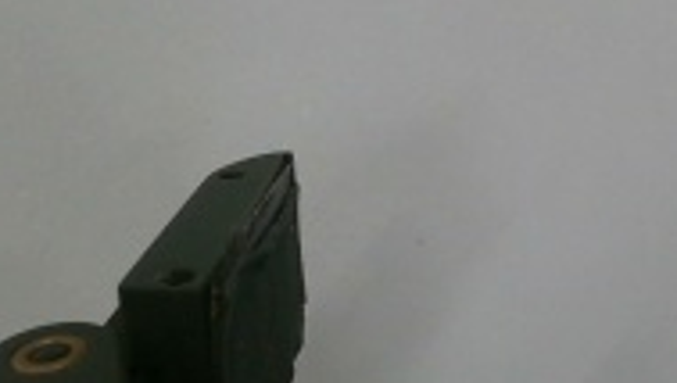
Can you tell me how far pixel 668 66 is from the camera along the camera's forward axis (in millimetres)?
177

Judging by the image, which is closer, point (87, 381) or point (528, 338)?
point (87, 381)

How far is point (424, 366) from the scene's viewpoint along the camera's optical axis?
0.146 meters

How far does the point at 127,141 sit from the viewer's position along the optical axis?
0.501 feet

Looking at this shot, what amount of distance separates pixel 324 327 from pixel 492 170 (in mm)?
49

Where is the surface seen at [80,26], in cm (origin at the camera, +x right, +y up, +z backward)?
(-4.8, 3.1, -15.9)

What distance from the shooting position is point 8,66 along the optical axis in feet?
0.507

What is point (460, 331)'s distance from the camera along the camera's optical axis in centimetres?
14.9

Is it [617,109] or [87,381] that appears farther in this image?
[617,109]

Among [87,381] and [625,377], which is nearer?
[87,381]

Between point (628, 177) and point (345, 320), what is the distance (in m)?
0.071

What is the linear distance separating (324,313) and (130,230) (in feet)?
0.124

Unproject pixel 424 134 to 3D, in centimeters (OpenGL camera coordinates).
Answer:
(1.8, 1.2, -16.2)

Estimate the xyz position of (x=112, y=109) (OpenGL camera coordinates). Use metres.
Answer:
(-0.041, 0.015, -0.154)

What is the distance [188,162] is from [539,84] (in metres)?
0.077

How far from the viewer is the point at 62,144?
151mm

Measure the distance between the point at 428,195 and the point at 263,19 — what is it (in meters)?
0.050

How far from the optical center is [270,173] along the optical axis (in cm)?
10.1

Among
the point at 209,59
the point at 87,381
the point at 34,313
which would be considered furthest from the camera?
the point at 209,59

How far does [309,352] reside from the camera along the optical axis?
14.4cm

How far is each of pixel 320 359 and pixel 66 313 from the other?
0.044 metres

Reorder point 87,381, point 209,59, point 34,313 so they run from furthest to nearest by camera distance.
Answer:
1. point 209,59
2. point 34,313
3. point 87,381

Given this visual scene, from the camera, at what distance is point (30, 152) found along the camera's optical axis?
0.150 m
